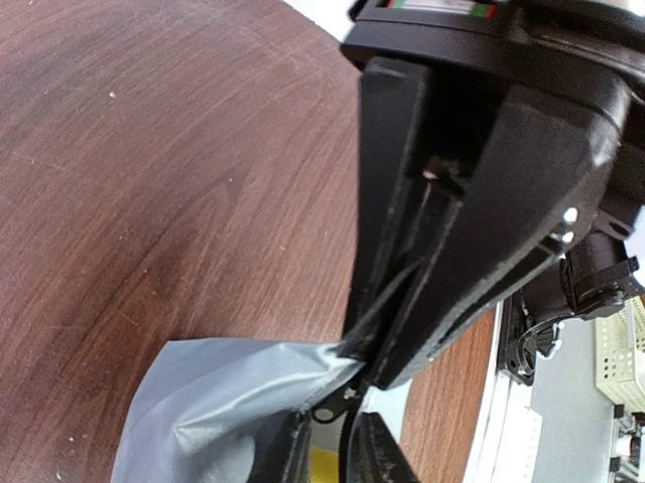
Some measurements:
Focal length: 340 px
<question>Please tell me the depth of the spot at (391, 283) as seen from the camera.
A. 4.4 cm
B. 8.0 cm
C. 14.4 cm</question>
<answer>B. 8.0 cm</answer>
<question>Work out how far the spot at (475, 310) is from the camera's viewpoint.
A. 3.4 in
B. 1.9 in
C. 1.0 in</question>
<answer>A. 3.4 in</answer>
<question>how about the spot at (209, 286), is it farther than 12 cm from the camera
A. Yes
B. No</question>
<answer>A. Yes</answer>
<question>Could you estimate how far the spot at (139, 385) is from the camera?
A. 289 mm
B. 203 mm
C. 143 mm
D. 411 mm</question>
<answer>C. 143 mm</answer>
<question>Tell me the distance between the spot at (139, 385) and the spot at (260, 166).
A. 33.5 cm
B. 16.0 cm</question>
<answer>B. 16.0 cm</answer>
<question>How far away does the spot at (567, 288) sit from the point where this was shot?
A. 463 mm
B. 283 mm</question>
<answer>B. 283 mm</answer>
